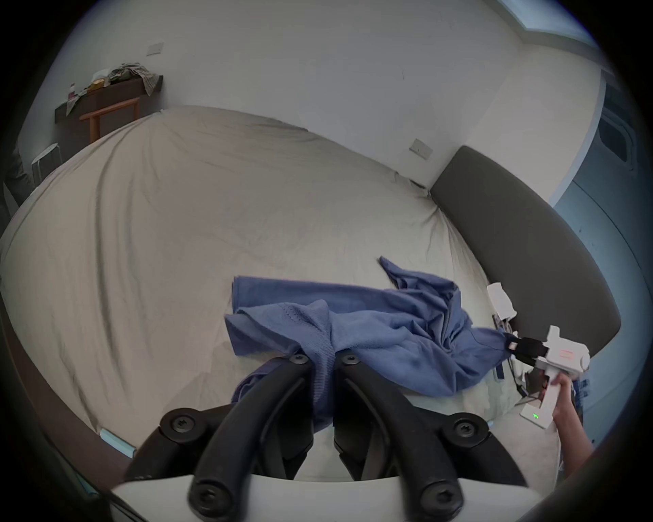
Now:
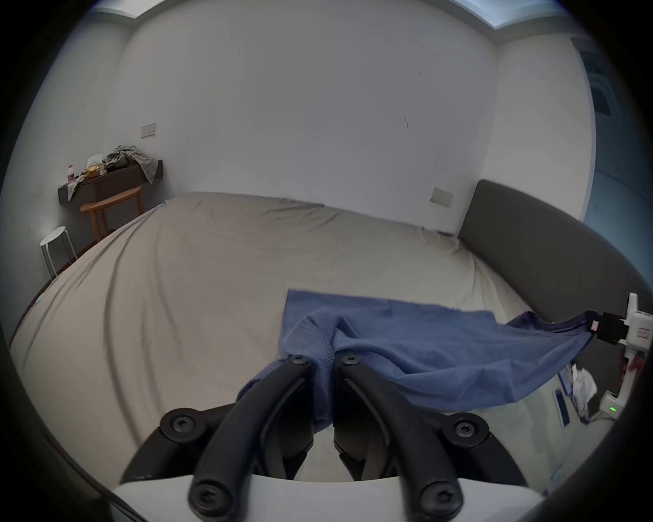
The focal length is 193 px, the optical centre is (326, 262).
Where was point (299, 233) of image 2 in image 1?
[277, 142]
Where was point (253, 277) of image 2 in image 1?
[230, 158]
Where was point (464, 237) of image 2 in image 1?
[435, 191]
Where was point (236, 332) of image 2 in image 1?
[206, 184]
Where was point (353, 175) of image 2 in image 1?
[340, 109]
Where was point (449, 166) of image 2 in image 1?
[435, 124]
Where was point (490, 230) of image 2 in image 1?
[459, 189]
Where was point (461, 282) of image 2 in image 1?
[414, 213]
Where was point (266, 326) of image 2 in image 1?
[231, 184]
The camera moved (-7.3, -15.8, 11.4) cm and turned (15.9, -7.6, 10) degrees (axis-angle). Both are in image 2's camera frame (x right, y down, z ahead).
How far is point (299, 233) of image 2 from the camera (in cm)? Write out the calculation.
Match in image 1: (277, 142)
Lens distortion: too large to triangulate
Estimated depth ≈ 76.1 cm
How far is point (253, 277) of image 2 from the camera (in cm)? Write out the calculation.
Match in image 1: (230, 158)
Lens distortion: too large to triangulate
Estimated depth ≈ 48.2 cm
